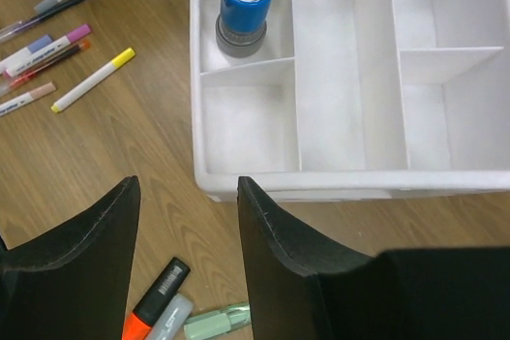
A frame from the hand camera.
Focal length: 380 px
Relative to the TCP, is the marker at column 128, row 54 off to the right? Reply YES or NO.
NO
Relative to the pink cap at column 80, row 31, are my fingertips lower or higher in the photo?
lower
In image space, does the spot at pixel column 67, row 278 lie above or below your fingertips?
below
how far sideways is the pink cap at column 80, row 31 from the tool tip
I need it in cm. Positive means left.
14.6
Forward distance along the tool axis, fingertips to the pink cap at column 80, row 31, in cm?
32.8
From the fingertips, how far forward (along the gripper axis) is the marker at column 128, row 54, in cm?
29.8
